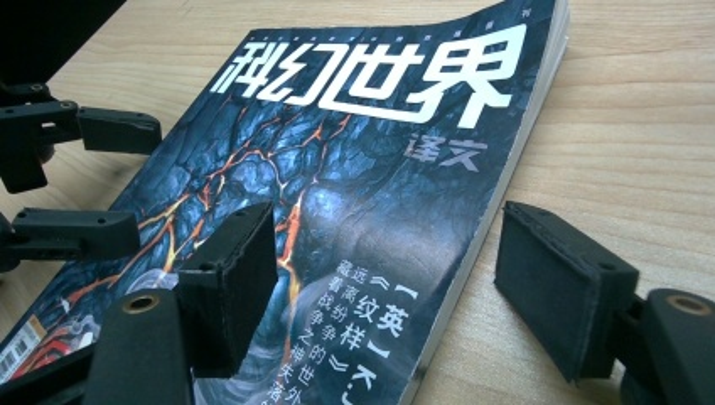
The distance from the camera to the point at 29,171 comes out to 191 millimetres.
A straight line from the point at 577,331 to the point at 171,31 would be 367 millimetres long.
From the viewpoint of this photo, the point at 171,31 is 318 millimetres away.
